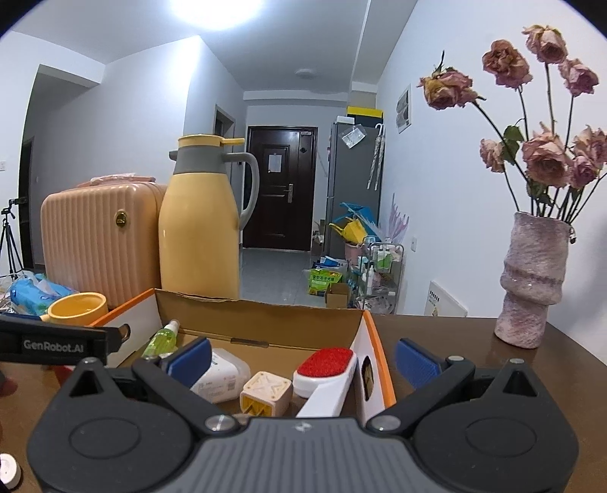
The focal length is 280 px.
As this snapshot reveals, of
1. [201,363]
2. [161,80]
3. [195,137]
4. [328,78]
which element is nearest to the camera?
[201,363]

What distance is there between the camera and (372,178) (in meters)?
2.772

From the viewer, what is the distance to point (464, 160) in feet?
3.395

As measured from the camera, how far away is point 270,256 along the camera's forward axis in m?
4.337

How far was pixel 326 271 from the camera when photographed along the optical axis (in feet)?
8.910

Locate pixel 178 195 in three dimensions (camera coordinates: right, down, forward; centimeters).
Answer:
(-19.4, -12.1, 39.2)

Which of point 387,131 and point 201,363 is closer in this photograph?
point 201,363

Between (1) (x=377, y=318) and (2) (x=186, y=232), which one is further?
(1) (x=377, y=318)

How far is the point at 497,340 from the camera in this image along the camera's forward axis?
1.417ft

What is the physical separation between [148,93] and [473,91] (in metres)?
3.145

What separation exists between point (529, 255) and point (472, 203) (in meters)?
0.758

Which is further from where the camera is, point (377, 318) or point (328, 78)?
point (328, 78)

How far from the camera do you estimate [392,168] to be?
233.3 cm

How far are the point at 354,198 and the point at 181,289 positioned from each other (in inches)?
104.43

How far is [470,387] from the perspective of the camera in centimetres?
7.6

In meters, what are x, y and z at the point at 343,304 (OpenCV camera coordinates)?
(0.296, 0.230, 2.114)

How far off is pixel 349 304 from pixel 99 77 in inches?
152.20

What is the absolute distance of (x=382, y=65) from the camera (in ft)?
7.955

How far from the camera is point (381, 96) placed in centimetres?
271.9

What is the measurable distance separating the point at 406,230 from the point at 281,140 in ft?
10.490

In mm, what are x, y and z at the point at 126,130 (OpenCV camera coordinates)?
(-1906, -1534, 2288)

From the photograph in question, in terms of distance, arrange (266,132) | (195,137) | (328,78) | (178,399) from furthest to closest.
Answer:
(266,132)
(328,78)
(195,137)
(178,399)

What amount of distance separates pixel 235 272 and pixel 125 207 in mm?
220
